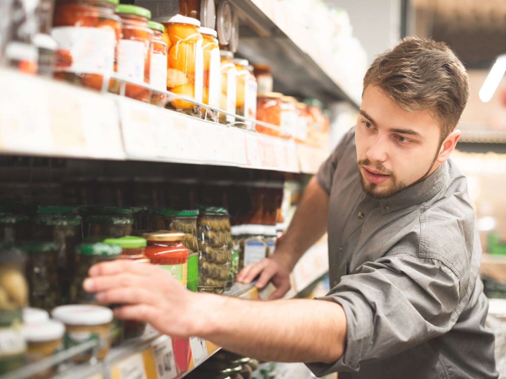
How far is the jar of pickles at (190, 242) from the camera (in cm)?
129.8
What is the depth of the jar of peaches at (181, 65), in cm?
119.8
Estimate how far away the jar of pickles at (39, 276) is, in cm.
82.9
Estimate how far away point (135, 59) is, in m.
0.958
